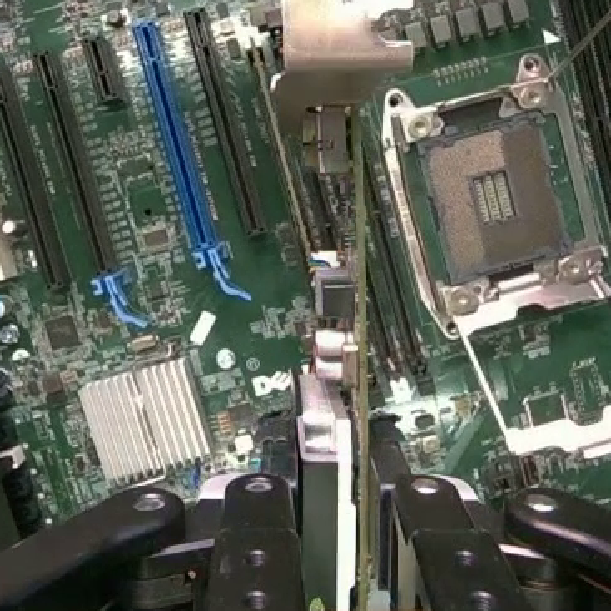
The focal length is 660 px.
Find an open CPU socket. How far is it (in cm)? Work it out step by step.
Pixel: (490, 190)
Edges: (455, 98), (589, 456)
Size in pixels = √((589 − 455)² + (456 − 98)²) = 382 px
Actual size ≈ 13.9 cm
Depth = focal length × actual size / size in pixels = 660 × 13.9 / 382 = 24.0 cm
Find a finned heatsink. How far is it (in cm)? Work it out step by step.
Pixel: (144, 422)
Edges: (91, 436), (198, 405)
Size in pixels = √((198 − 91)² + (436 − 405)²) = 111 px
Actual size ≈ 4.4 cm
Depth = focal length × actual size / size in pixels = 660 × 4.4 / 111 = 26.2 cm
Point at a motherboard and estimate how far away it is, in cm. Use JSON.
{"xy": [158, 215], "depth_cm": 26.3}
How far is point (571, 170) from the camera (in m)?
0.26
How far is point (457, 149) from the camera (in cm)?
26.0
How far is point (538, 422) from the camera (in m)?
0.27
